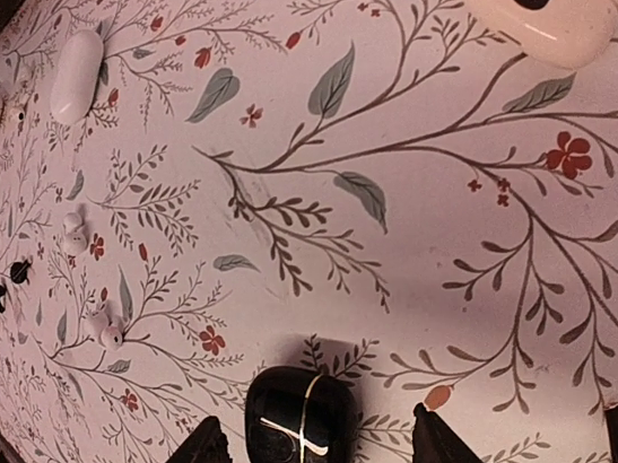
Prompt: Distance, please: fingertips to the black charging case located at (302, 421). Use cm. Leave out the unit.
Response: 3.2

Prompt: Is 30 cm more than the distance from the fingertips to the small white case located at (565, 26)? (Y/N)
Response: Y

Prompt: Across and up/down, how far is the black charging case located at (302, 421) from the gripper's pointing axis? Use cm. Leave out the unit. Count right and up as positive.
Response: (-0.5, -2.3)

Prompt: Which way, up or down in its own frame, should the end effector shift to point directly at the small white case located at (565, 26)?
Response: up

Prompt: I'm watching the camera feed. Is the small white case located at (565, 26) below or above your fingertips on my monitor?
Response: above

